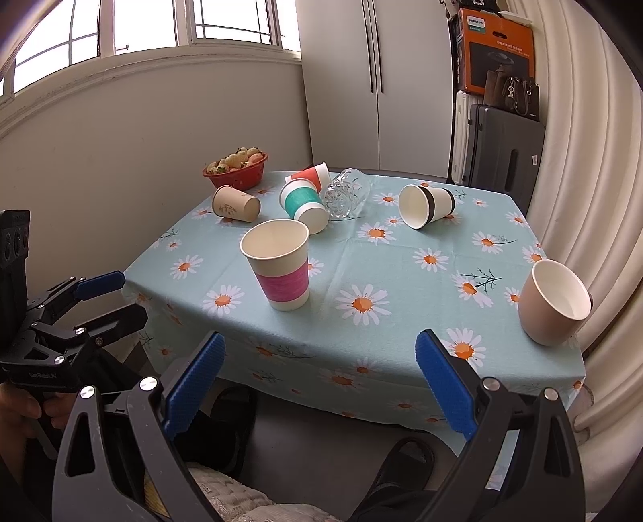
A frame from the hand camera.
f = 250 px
The span of the teal-banded cup at (x=300, y=200) from edge to edge is 59 mm.
The estimated width of the pink-banded paper cup at (x=275, y=247) is 61 mm.
Straight-line distance, the pink-banded paper cup at (x=275, y=247) to the teal-banded cup at (x=300, y=200): 141 mm.
The actual length of the pink-banded paper cup at (x=275, y=247) is close to 104 mm.
Looking at the pink-banded paper cup at (x=275, y=247) and the brown paper cup at (x=233, y=203), the camera sits closer to the pink-banded paper cup.
